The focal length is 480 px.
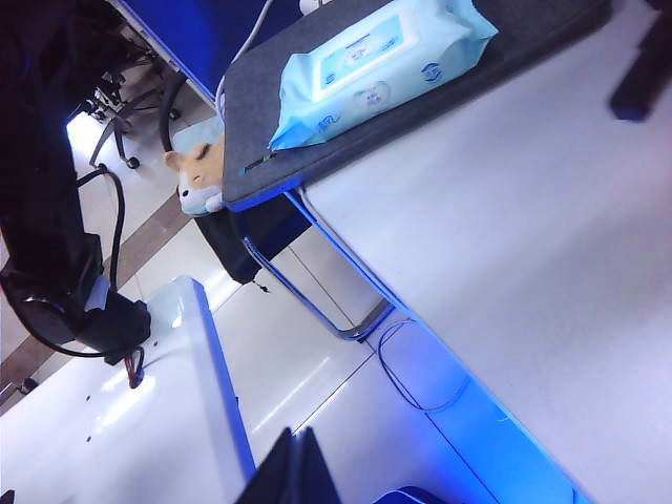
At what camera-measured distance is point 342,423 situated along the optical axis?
3.980 ft

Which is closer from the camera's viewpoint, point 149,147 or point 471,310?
point 471,310

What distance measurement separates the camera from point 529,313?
309 millimetres

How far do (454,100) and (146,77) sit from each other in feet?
11.25

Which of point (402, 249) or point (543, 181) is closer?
point (543, 181)

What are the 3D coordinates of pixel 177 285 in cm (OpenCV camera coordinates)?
(-18.7, 3.9, 54.4)

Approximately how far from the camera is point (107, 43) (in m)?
2.74

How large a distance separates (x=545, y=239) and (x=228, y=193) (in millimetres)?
328

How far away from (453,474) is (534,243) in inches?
33.15

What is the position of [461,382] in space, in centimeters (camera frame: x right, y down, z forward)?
(27.7, 30.7, 110.9)

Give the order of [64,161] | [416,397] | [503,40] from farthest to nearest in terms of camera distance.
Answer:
[416,397]
[503,40]
[64,161]

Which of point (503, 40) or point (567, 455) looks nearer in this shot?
point (567, 455)

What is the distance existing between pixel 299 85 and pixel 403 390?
87.7 cm

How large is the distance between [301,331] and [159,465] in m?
1.04

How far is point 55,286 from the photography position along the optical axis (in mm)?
410

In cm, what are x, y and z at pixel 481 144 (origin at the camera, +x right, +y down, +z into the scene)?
(11.9, -9.1, 41.0)

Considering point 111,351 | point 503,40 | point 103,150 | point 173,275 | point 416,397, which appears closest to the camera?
point 503,40

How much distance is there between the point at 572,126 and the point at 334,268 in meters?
1.19

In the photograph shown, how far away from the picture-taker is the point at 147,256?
218.3 centimetres

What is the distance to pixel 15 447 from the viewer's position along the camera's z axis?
528mm

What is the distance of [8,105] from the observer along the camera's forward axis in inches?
10.67

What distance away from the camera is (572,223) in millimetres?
327

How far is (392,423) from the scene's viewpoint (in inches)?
45.05
